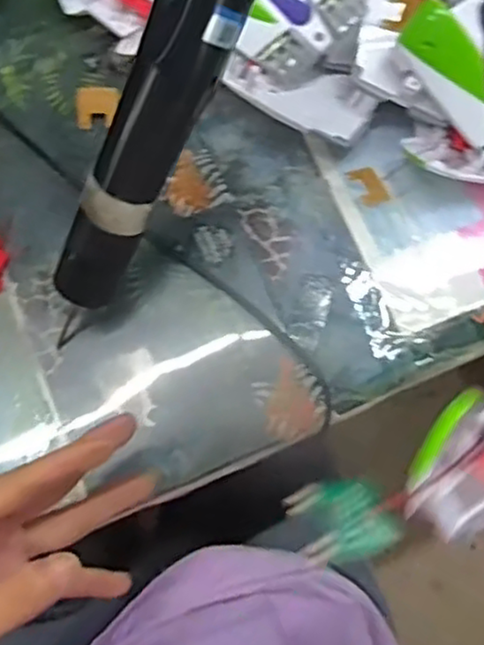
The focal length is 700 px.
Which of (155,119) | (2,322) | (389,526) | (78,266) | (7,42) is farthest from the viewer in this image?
(7,42)

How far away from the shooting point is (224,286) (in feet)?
1.366

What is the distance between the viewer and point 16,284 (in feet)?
1.346

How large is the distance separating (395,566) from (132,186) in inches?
37.98

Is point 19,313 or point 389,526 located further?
point 19,313

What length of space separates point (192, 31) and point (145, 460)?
0.222 meters

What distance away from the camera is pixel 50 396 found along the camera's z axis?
0.395m

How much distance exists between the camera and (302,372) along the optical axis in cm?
40.2

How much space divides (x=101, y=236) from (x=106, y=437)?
10.1 cm

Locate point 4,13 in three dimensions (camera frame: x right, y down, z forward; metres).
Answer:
(-0.163, -0.212, 0.461)

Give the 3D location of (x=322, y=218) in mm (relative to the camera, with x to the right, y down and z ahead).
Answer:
(50, -64, 428)

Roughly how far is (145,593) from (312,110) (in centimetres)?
34.1

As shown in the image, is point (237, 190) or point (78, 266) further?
point (237, 190)

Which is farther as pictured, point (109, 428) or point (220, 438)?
point (220, 438)

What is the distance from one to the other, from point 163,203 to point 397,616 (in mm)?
916

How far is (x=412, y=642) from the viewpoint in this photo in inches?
43.55

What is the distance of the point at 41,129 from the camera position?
43.7 centimetres

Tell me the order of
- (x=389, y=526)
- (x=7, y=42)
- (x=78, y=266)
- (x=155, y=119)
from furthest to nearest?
1. (x=7, y=42)
2. (x=78, y=266)
3. (x=155, y=119)
4. (x=389, y=526)

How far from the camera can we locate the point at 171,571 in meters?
0.509

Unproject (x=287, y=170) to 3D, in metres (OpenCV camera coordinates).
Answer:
(0.029, -0.096, 0.437)

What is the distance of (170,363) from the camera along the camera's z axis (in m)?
0.402

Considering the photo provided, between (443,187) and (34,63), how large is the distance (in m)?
0.277

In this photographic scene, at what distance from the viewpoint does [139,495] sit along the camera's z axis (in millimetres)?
351
